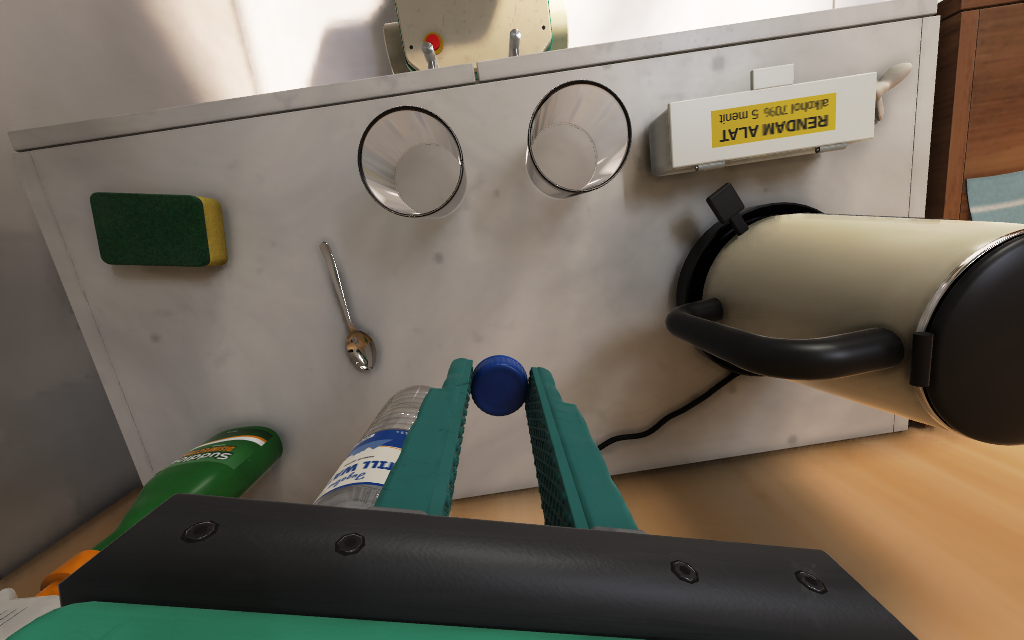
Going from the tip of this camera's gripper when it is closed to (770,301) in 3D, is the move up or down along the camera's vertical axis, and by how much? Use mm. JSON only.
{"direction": "up", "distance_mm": 50}

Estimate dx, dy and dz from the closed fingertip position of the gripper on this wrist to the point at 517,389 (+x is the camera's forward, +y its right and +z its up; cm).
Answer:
(-1.0, 1.0, -0.2)

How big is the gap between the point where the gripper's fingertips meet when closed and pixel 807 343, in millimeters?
175

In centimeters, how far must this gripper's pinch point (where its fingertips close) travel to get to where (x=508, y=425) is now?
23.8

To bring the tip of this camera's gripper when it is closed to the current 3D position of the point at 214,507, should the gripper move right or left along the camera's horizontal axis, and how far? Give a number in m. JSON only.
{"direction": "left", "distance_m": 0.046}

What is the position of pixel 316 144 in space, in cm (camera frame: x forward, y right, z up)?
(36.0, -19.0, 17.0)

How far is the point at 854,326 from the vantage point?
228 millimetres

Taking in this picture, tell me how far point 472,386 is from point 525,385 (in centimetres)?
2.8

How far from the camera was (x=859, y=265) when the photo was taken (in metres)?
0.235

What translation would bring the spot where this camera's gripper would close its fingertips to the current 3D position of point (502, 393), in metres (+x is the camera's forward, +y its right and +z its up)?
(-0.010, 0.002, -0.004)

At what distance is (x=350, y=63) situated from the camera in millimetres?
1071

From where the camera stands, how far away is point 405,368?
1.341 ft

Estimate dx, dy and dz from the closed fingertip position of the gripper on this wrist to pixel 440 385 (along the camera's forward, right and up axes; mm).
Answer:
(209, -73, -38)

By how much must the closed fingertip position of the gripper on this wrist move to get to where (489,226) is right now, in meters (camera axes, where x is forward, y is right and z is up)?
(0.176, -0.016, 0.131)

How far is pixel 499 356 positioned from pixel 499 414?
3.1 centimetres

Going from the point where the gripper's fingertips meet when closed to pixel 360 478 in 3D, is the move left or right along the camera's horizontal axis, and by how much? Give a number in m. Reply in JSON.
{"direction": "left", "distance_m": 0.093}

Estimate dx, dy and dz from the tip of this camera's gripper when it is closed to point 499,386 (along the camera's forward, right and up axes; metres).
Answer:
(-0.011, 0.000, 0.000)

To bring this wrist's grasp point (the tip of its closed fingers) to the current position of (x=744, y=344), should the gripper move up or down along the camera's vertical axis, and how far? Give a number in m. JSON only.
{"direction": "up", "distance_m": 0.020}

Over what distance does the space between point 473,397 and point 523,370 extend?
0.030 meters

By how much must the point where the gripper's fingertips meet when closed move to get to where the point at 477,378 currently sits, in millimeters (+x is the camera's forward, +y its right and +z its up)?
(-12, -11, 5)
